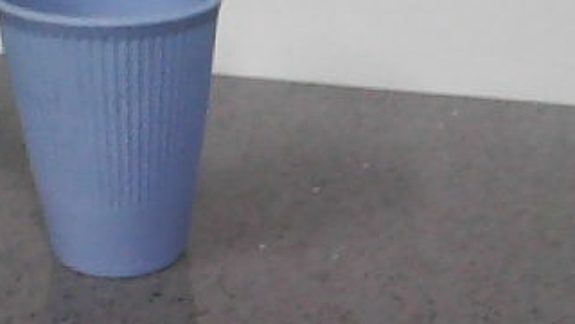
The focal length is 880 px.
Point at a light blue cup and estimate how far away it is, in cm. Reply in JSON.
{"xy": [108, 42], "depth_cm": 28.3}
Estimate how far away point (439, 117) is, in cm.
49.8
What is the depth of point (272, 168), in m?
0.443
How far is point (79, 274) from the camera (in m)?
0.349
